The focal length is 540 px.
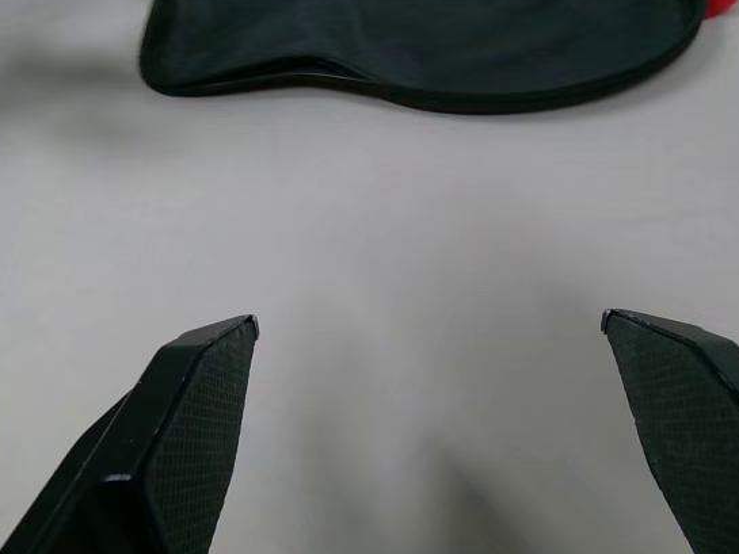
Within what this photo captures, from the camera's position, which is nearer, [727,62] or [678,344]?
[678,344]

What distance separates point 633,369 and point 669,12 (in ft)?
0.72

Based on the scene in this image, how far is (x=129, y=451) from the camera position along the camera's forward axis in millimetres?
61

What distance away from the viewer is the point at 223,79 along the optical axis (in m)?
0.25

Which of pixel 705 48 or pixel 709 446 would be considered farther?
pixel 705 48

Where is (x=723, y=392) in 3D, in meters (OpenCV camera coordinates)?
(0.046, 0.015, 0.068)

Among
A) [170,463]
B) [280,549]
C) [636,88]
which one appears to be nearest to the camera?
[170,463]

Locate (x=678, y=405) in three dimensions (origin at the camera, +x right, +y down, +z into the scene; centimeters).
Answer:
(4.5, 1.9, 7.7)

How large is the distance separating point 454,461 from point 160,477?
96 mm

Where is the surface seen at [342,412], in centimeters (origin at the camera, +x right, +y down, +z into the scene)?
(-0.8, 3.8, 15.1)

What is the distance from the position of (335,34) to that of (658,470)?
236 millimetres

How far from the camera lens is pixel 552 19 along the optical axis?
0.25m

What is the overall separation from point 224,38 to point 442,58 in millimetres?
115

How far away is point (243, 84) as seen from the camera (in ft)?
0.82

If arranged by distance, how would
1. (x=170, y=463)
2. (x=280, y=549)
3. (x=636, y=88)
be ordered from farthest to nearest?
(x=636, y=88)
(x=280, y=549)
(x=170, y=463)

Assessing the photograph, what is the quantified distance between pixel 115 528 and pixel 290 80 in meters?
0.23

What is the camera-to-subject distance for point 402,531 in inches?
5.27

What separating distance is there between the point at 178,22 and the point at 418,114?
0.513 feet

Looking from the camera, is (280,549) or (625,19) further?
(625,19)

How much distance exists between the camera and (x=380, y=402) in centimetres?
15.3

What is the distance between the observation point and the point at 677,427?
78mm

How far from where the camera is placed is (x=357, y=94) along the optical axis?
0.24 m

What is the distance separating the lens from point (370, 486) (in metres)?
0.14
